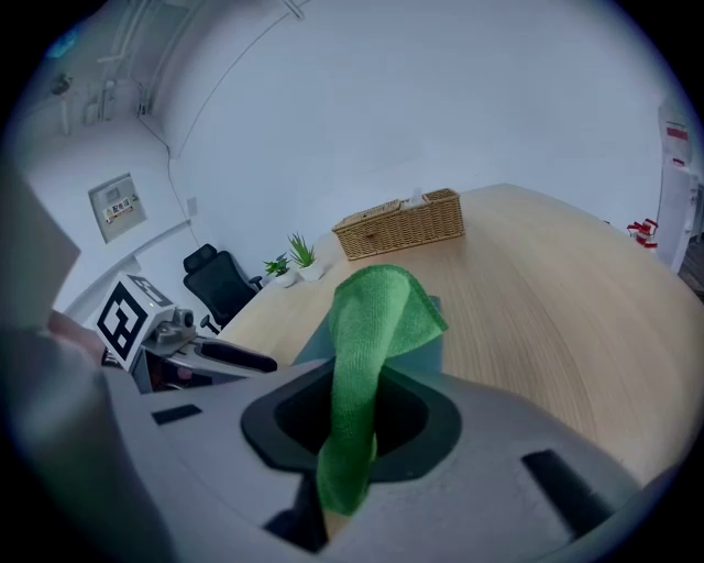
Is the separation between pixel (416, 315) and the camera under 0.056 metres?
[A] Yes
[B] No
[B] No
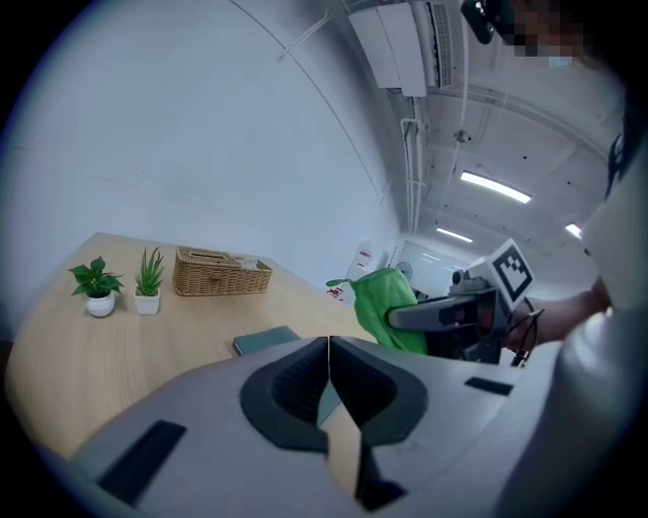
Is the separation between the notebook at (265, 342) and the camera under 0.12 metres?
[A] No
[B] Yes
[A] No
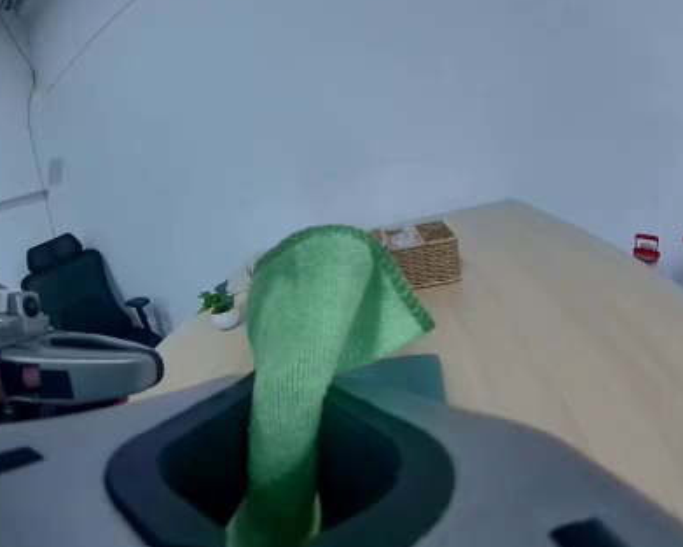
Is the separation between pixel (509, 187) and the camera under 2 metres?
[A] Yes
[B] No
[A] Yes
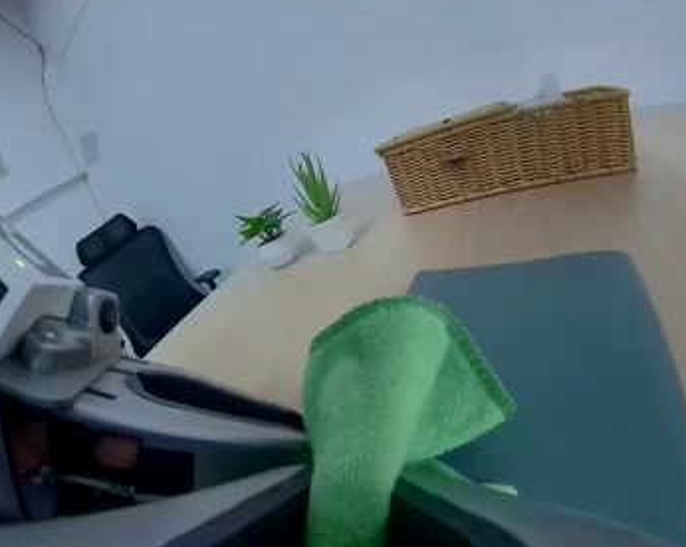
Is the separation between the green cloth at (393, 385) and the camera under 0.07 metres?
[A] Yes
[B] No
[B] No
